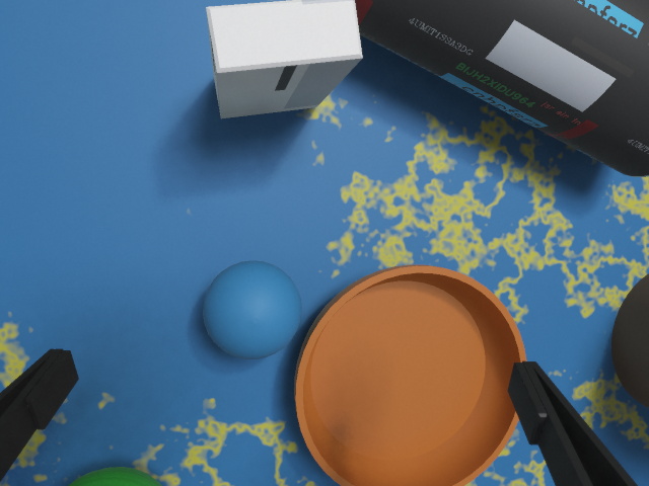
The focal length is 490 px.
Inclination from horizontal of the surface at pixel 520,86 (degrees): 66
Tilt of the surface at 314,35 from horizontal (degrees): 0
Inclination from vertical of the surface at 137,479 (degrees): 4
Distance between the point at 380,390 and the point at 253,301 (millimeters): 69
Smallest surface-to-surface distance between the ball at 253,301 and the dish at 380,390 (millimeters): 4
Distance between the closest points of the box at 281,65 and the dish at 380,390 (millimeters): 60
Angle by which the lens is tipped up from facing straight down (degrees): 12
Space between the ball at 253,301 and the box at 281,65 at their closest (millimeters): 49
